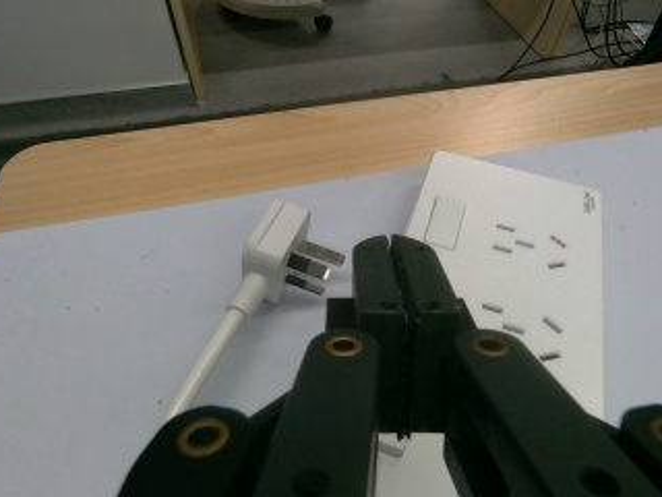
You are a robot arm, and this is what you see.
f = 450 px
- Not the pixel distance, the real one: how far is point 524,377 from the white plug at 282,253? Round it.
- 5 in or so.
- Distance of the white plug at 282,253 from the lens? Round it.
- It's 7 in away.
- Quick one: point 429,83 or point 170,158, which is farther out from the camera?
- The more distant is point 429,83.
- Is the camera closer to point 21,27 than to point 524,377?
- Nope.
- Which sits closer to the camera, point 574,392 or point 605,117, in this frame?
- Point 574,392 is nearer.
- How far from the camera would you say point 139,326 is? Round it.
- 8 in or so.
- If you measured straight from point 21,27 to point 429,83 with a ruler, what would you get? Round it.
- My estimate is 43 in.
